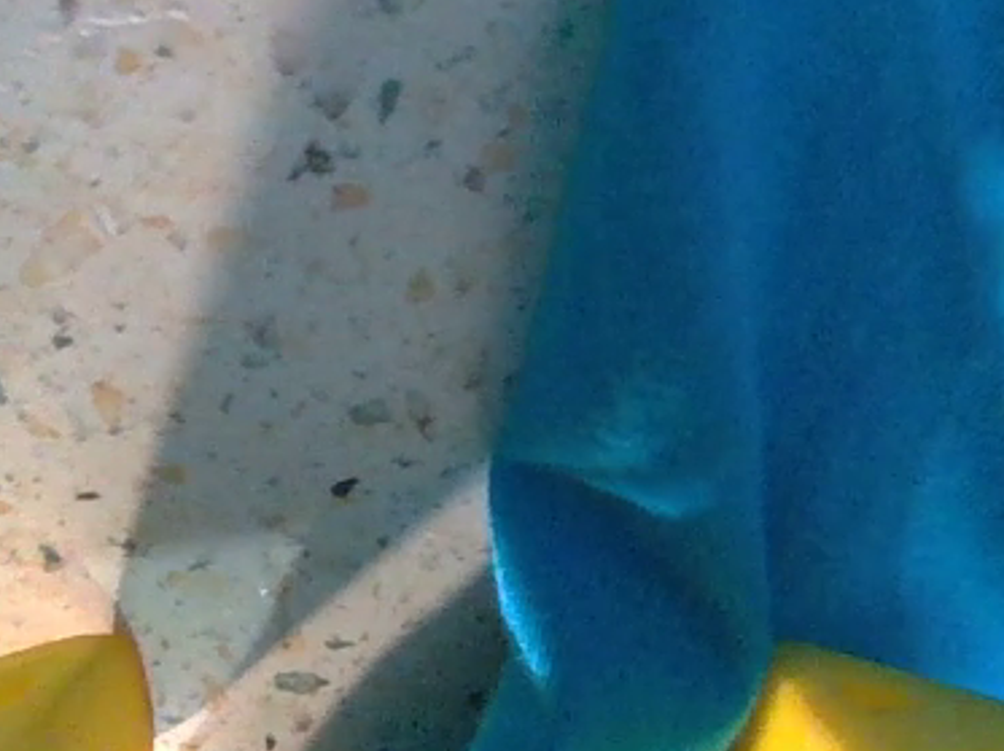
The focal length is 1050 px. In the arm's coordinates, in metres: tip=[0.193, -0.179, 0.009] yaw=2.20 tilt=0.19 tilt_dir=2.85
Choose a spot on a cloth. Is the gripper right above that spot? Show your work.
Cloth: at (900, 372)
Spot straight below the gripper: (426, 695)
Error right in the image ≈ 0.041 m
Error up in the image ≈ 0.029 m
Image right, in the arm's axes = (cos(yaw), sin(yaw)) = (cos(2.20), sin(2.20)) = (-0.589, 0.808)
Image up, in the arm's axes = (-sin(yaw), cos(yaw)) = (-0.808, -0.589)
Move = error right × image right + error up × image up = 0.041 × (-0.589, 0.808) + 0.029 × (-0.808, -0.589) = (-0.048, 0.016) m
Goal = tip + move = (0.193, -0.179) + (-0.048, 0.016) = (0.145, -0.163) m
Distance to move = √((-0.048)² + 0.016²) = 0.051 m
Lined up (within 0.02 m)? 0.051 ≥ 0.02, so no
